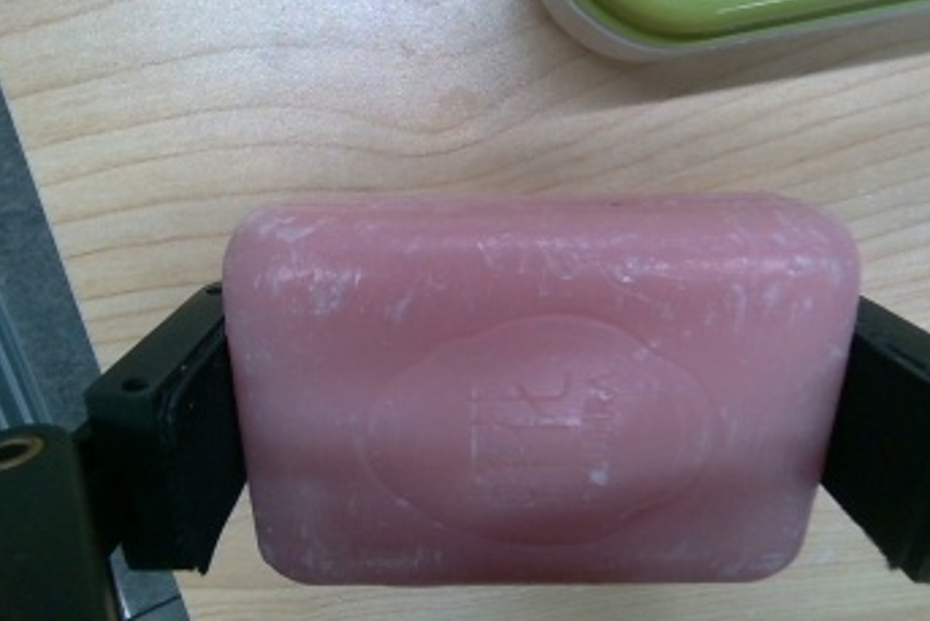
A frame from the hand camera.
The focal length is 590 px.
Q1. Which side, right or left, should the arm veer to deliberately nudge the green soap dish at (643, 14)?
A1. Right.

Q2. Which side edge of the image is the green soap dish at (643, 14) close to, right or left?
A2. Right.

